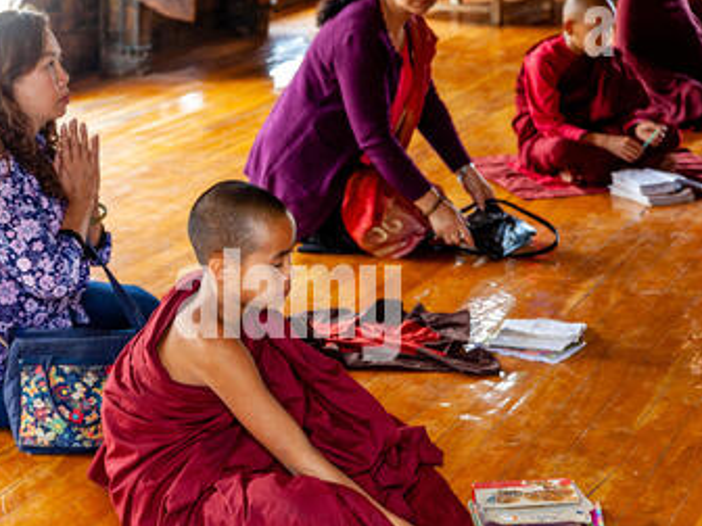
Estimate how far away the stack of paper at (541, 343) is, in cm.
380.9
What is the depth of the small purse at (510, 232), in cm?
454.3
